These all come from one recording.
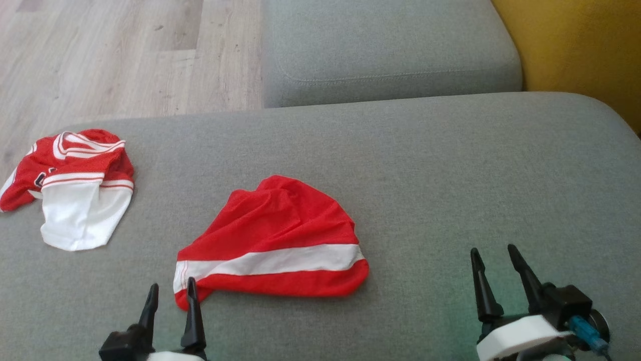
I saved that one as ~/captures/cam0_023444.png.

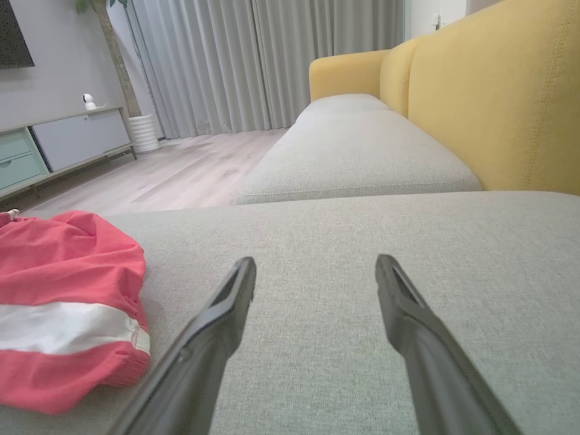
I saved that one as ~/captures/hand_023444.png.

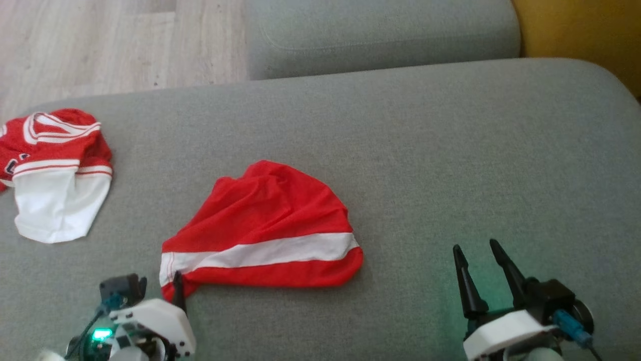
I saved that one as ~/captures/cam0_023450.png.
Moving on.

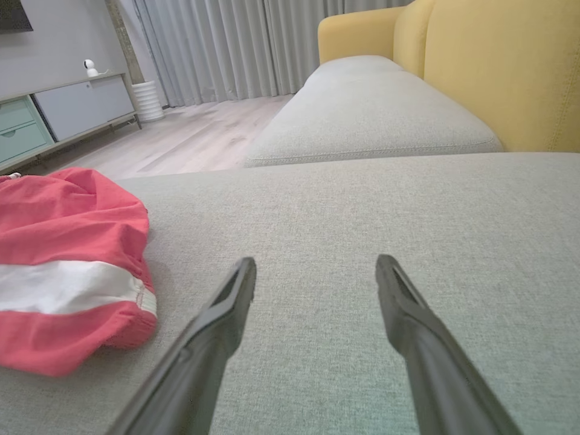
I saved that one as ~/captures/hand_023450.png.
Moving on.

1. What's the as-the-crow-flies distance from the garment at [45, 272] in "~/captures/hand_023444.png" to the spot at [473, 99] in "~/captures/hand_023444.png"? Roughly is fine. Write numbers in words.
eight hundred thirty-nine millimetres
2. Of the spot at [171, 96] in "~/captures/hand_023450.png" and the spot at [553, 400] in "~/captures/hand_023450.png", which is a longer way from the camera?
the spot at [171, 96] in "~/captures/hand_023450.png"
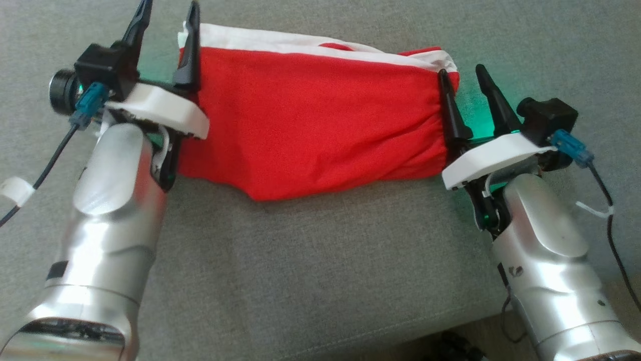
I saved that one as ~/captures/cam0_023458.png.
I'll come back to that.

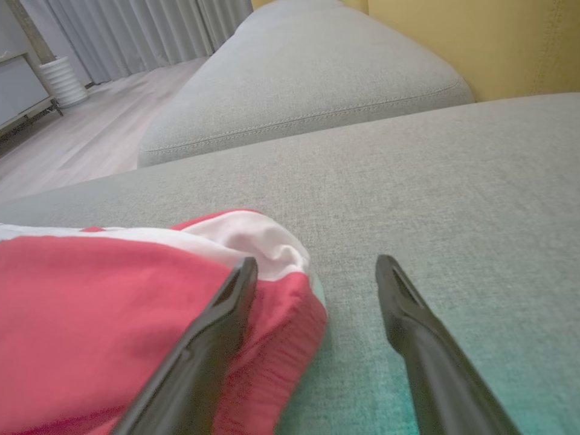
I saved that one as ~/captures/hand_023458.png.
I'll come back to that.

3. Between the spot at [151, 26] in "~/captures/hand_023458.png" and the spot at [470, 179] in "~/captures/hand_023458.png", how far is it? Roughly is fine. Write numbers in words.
three thousand eight hundred ninety-one millimetres
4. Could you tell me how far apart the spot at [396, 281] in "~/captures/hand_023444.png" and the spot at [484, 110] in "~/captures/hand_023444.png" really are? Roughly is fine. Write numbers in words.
seven hundred twenty millimetres
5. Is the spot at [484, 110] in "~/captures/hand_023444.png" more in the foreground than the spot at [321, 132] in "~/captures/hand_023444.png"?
yes
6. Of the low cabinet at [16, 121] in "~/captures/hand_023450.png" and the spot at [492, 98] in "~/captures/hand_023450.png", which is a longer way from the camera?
the low cabinet at [16, 121] in "~/captures/hand_023450.png"
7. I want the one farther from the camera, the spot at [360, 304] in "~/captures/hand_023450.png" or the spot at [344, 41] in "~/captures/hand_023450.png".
the spot at [344, 41] in "~/captures/hand_023450.png"
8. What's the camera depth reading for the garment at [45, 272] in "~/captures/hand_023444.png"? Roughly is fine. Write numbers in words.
two hundred twenty-seven millimetres
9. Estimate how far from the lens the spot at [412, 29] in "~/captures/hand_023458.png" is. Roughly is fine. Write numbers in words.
seven hundred fifteen millimetres
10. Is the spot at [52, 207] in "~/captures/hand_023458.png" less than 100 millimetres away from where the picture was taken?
no
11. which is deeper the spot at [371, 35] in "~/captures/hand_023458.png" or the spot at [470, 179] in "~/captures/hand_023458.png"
the spot at [371, 35] in "~/captures/hand_023458.png"
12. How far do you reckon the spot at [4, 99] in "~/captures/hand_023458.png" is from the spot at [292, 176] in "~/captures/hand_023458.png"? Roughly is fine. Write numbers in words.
two thousand eight hundred twenty millimetres
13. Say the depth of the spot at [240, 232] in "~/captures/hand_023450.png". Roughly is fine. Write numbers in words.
two hundred eighty-four millimetres
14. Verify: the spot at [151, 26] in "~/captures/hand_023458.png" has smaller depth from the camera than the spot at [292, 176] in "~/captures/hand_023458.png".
no
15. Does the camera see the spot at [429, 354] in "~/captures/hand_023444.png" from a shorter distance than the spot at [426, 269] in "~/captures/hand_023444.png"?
yes
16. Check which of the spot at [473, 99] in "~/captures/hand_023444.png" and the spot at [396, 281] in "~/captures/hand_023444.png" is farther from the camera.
the spot at [473, 99] in "~/captures/hand_023444.png"
